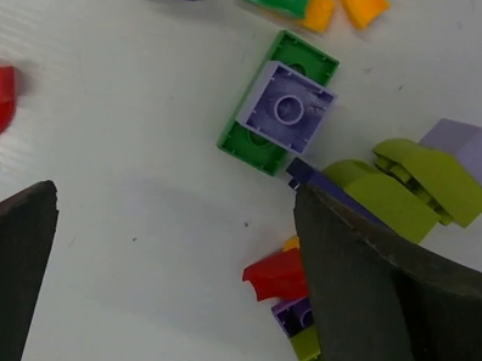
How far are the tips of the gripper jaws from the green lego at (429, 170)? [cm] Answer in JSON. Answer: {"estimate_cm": 13.3}
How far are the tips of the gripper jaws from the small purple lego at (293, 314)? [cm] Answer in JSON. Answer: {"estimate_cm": 12.9}
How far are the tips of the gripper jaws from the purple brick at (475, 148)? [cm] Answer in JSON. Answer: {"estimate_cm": 15.3}
